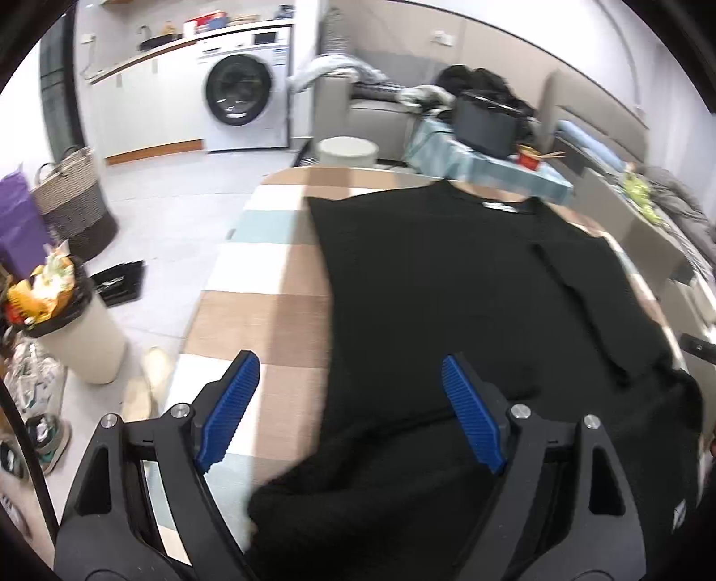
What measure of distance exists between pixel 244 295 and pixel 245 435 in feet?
0.445

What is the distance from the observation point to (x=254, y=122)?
175.7cm

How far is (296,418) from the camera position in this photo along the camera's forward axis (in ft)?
0.602

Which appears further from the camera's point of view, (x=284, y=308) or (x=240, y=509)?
(x=284, y=308)

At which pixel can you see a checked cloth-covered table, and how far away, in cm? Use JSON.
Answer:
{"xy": [269, 277], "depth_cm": 27.7}

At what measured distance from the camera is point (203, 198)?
4.702 ft

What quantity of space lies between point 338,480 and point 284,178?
433 millimetres

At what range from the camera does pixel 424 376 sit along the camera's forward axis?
0.199 m

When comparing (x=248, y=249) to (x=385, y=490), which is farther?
(x=248, y=249)

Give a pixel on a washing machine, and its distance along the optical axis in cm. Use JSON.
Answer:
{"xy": [244, 98], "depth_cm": 163.2}

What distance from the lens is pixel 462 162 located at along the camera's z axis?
956 mm

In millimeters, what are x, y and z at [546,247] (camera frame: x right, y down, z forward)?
(304, -57, 347)

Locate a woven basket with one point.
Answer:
[76, 201]

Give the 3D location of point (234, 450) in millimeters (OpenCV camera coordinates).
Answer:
(-82, 119, 159)

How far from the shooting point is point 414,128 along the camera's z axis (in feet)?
4.804

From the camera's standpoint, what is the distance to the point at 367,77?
4.533 feet

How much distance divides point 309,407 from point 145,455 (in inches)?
5.76

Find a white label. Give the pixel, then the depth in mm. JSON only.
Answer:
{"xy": [499, 207], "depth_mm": 421}

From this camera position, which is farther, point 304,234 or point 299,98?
point 299,98

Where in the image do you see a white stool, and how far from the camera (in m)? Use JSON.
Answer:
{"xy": [347, 150], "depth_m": 1.242}

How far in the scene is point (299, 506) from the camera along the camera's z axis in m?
0.119

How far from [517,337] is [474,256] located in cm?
11.7

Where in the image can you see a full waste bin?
(67, 322)
